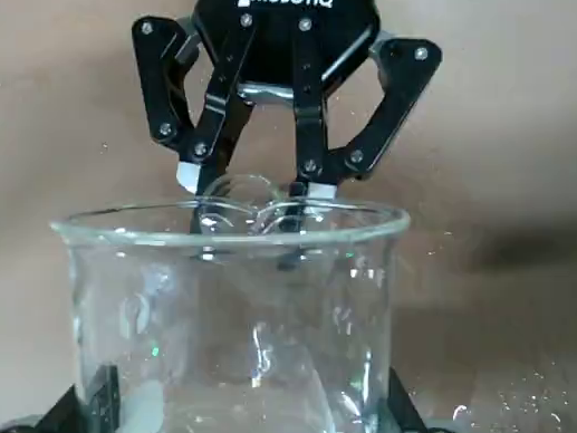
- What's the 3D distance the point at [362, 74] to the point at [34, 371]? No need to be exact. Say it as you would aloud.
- thirty-six centimetres
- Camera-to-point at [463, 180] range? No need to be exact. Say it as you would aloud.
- thirty-four centimetres
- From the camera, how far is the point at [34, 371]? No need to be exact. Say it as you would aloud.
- thirty-three centimetres
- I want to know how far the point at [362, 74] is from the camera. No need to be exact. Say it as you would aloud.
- thirty-five centimetres
